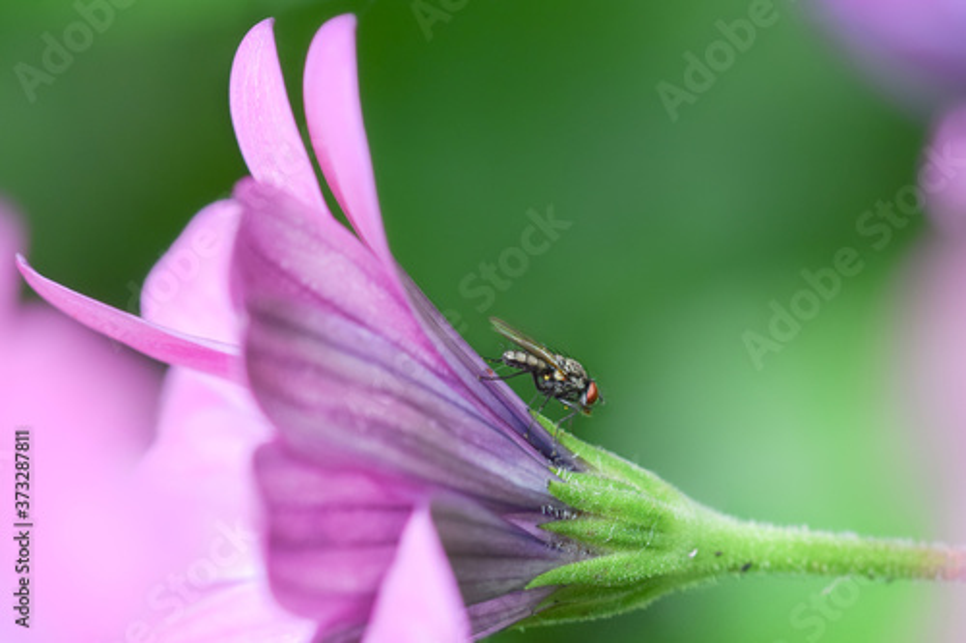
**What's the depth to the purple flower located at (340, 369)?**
Roughly 9.3 cm.

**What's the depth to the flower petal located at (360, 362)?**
Roughly 9.4 cm.

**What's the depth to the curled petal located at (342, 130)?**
Roughly 9.0 cm.

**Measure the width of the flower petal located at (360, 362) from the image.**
Roughly 0.8 cm.

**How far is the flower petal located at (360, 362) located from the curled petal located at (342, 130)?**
Roughly 1.1 cm.

